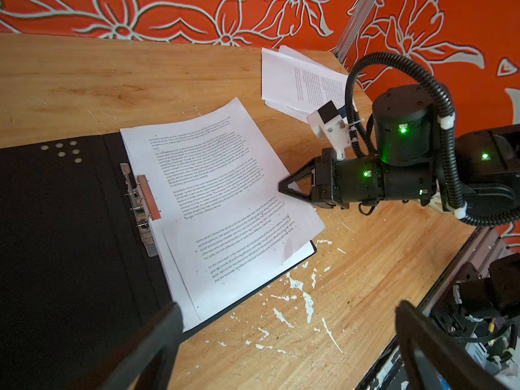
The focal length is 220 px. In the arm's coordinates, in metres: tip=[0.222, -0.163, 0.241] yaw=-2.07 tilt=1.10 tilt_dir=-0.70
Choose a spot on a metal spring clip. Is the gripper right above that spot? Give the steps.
Metal spring clip: pixel (143, 205)
Going straight down, the gripper lands at: (218, 337)
Gap right in the picture ~ -0.128 m
Gap up in the picture ~ 0.144 m
Picture right, in the arm's axes = (cos(yaw), sin(yaw)) = (cos(-2.07), sin(-2.07)) = (-0.479, -0.878)
Picture up, in the arm's axes = (-sin(yaw), cos(yaw)) = (0.878, -0.479)
Move = gap right * picture right + gap up * picture up = -0.128 * (-0.479, -0.878) + 0.144 * (0.878, -0.479) = (0.188, 0.043) m
Target = tip + move = (0.222, -0.163) + (0.188, 0.043) = (0.410, -0.120) m
Length of the move = sqrt(0.188**2 + 0.043**2) = 0.193 m
Lined up (within 0.02 m)? 0.193 >= 0.02, so no
